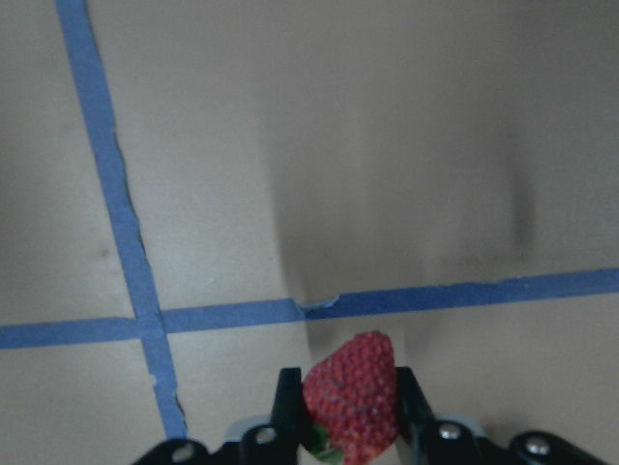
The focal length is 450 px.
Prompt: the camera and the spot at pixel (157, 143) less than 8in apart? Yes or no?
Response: Yes

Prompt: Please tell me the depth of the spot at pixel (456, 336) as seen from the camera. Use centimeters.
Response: 16.8cm

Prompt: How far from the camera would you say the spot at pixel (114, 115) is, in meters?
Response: 0.141m

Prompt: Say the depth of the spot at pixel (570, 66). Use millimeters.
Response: 136mm

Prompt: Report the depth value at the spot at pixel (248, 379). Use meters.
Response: 0.174m

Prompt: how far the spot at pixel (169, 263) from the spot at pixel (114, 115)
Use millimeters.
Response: 52mm

